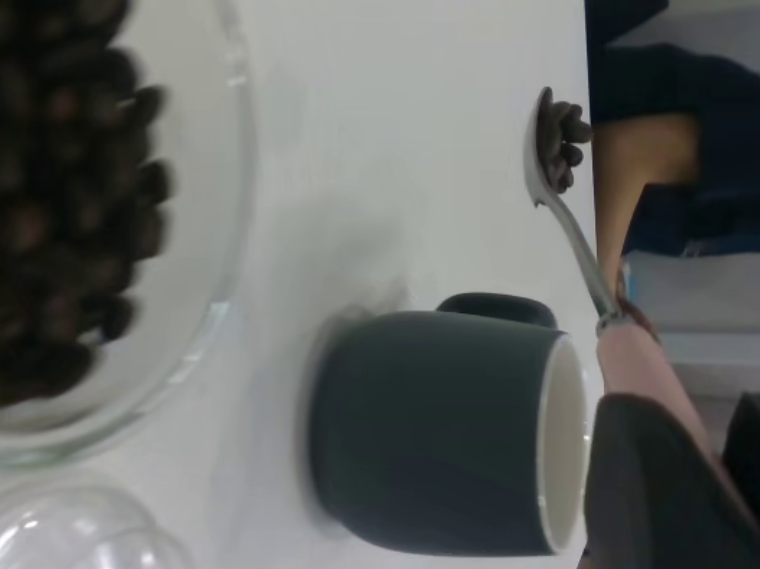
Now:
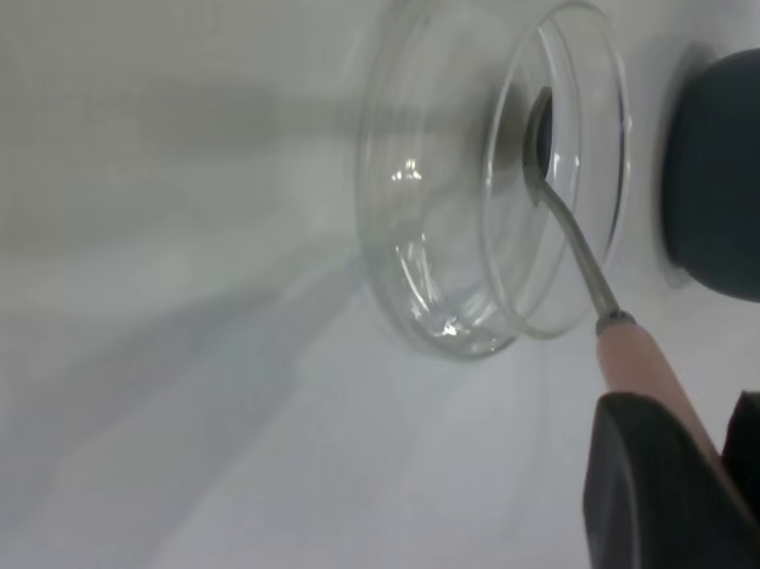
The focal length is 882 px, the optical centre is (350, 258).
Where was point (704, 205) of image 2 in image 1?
[344, 494]
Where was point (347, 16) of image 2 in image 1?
out of view
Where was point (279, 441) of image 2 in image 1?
out of view
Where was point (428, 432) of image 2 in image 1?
out of view
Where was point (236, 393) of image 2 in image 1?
out of view
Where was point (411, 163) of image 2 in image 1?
out of view
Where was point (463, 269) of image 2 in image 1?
out of view
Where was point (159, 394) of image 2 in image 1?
out of view
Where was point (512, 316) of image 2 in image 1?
out of view
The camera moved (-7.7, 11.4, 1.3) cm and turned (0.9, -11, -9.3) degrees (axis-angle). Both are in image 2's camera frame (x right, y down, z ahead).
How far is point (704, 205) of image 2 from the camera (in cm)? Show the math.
Same point in image 1: (344, 494)
Lens distortion: small
With the camera's turn undone = (344, 494) rotated by (-0.9, 11, 9.3) degrees = (474, 522)
Shift in y = 522 - 205 = 317 px
Pixels from centre = 522 - 258 = 264 px
Depth = (focal length * move down - pixels from centre * move ahead) / shift = (882 * 11.4 - 264 * 1.3) / 317 = (10054.8 - 343.2) / 317 = 9711.6 / 317 = 30.6 cm
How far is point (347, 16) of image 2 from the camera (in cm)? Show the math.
Same point in image 1: out of view, so can't triangulate
Estimated depth ≈ 17.7 cm
